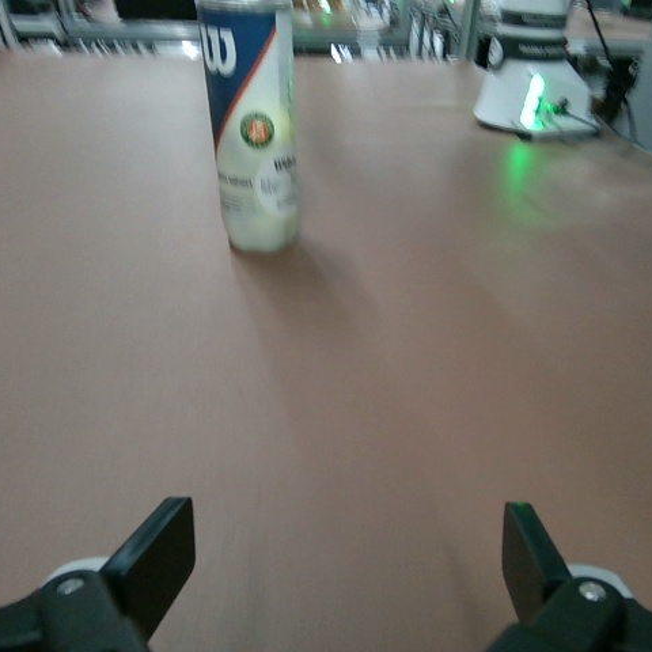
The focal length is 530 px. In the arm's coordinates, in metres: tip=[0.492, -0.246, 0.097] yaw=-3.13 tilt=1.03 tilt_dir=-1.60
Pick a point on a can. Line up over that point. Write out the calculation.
Can: at (246, 37)
Where the gripper would land: below the image
Offset right in the image ≈ -0.092 m
Offset up in the image ≈ 0.352 m
Image right, in the arm's axes = (cos(yaw), sin(yaw)) = (cos(-3.13), sin(-3.13)) = (-1.000, -0.012)
Image up, in the arm's axes = (-sin(yaw), cos(yaw)) = (0.012, -1.000)
Move = offset right × image right + offset up × image up = -0.092 × (-1.000, -0.012) + 0.352 × (0.012, -1.000) = (0.096, -0.351) m
New position = tip + move = (0.492, -0.246) + (0.096, -0.351) = (0.588, -0.597) m
Length of the move = √(0.096² + (-0.351)²) = 0.364 m
Already lined up (within 0.02 m)? 0.364 ≥ 0.02, so no
